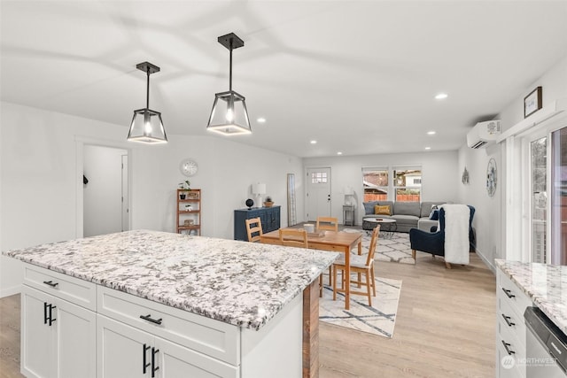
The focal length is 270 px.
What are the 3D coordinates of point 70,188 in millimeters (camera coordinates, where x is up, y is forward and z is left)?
(13, 3926, 3141)

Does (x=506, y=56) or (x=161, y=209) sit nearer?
(x=506, y=56)

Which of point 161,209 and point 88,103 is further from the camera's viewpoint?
point 161,209

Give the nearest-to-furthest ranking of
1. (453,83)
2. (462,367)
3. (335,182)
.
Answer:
(462,367), (453,83), (335,182)

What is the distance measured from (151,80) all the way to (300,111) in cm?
192

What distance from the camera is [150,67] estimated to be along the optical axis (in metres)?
2.34

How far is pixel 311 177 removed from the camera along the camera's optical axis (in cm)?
996

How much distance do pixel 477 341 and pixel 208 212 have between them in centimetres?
461

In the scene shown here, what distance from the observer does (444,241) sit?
169 inches

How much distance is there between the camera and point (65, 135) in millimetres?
3852

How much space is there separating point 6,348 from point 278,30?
3.37 m

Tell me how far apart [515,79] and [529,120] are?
44 cm

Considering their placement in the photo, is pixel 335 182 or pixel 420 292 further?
pixel 335 182

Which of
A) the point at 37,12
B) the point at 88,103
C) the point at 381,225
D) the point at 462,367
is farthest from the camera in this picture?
the point at 381,225

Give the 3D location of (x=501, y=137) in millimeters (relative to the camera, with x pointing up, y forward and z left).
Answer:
(661, 3424, -2808)

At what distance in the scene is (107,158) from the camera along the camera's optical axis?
597 cm

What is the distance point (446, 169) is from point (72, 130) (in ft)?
29.6

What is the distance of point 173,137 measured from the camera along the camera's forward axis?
530 cm

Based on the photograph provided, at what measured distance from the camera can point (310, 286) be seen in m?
1.50

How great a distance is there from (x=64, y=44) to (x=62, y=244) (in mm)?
1525

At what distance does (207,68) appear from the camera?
2.41 meters

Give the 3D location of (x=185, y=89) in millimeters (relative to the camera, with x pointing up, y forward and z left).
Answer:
(1096, 2941, 1081)

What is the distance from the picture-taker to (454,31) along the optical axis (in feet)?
6.01
